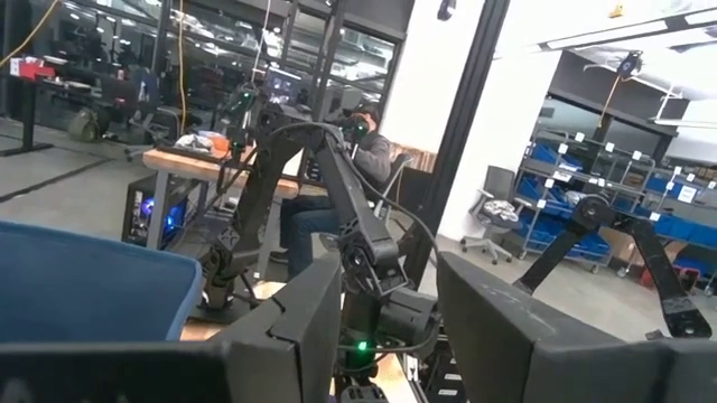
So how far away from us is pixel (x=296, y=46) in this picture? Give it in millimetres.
4092 mm.
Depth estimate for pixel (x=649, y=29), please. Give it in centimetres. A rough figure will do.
264 cm.
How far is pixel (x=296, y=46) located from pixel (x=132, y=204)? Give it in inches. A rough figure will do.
105 in.
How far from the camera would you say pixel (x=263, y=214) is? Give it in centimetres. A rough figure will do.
64 cm.
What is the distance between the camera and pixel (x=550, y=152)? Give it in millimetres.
4511 mm.
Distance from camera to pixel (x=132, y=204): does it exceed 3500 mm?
No.
